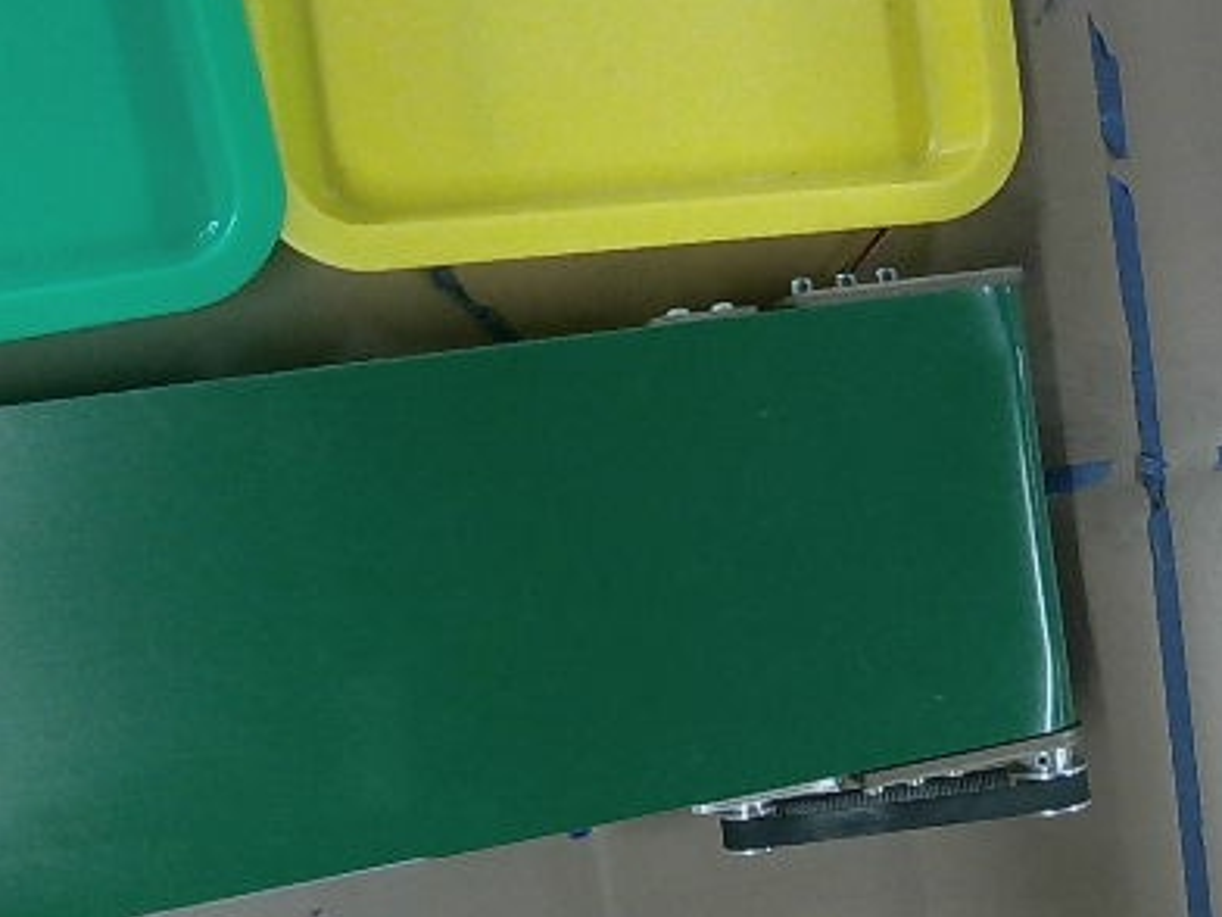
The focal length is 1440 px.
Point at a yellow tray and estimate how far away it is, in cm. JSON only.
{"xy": [553, 38], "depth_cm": 49.5}
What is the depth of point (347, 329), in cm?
48.5
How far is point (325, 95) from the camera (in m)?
0.476
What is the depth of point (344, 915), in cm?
49.4
